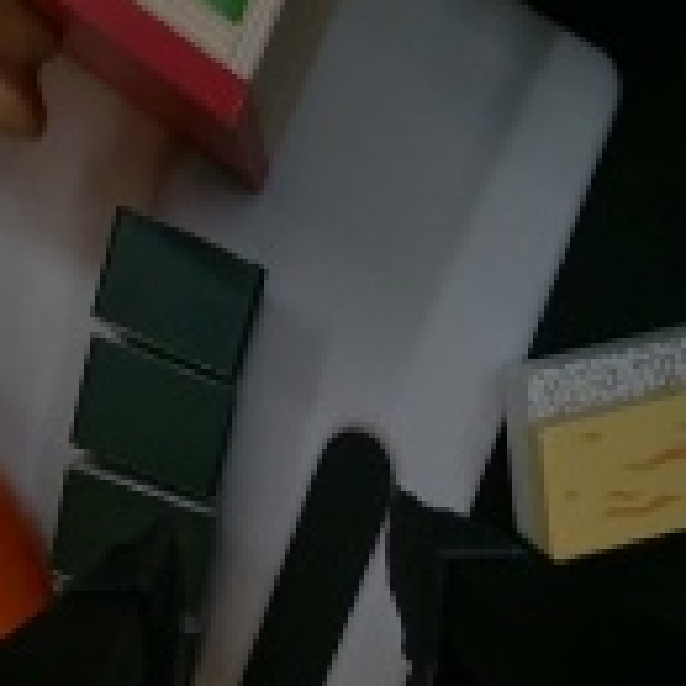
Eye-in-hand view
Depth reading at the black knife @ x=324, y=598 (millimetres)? about 203 millimetres
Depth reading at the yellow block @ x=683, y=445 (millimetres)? about 187 millimetres
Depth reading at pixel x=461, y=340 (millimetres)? about 206 millimetres
